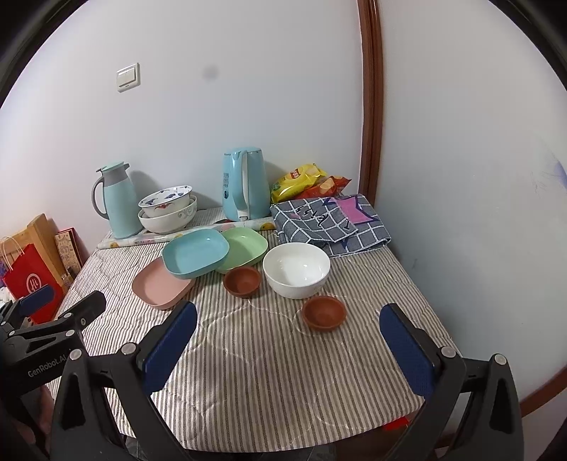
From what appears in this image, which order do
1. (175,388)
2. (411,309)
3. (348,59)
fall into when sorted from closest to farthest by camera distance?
(175,388), (411,309), (348,59)

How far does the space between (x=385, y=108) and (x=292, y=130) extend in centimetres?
32.3

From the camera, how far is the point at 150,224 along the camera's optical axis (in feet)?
1.707

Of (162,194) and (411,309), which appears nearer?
(411,309)

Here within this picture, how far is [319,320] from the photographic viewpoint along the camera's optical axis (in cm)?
34.5

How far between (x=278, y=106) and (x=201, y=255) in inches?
19.88

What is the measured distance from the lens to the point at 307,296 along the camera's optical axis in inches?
14.66

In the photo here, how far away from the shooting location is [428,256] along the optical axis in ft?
1.656

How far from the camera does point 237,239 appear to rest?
54.8 cm

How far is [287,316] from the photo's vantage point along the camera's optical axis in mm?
366

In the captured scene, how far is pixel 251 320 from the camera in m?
0.360

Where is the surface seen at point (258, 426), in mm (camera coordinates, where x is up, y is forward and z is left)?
(-244, 210, 39)

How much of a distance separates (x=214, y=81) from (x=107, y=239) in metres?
0.633

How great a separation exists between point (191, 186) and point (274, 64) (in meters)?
0.474

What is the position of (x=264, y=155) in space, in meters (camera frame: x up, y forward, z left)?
(0.284, 0.677, 0.079)

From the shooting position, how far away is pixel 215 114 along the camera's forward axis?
574 millimetres

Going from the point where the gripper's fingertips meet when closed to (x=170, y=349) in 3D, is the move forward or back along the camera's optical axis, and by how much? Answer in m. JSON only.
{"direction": "back", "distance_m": 0.055}

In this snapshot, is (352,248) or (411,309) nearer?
(411,309)

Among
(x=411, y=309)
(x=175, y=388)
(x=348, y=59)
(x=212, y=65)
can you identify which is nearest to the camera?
(x=175, y=388)

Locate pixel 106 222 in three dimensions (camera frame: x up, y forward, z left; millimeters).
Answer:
(77, 661, 742)

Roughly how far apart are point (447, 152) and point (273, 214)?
0.460 metres

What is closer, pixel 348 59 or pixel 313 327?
pixel 313 327

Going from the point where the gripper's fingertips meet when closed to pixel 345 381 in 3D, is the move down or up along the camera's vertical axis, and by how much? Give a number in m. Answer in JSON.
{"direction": "down", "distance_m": 0.167}

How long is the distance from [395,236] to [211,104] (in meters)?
0.736

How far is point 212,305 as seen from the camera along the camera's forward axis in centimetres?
38.5

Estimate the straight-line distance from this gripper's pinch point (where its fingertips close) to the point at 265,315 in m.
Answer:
0.260

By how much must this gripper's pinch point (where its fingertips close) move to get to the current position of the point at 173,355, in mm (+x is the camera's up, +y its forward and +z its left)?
(-13, -53, 51)
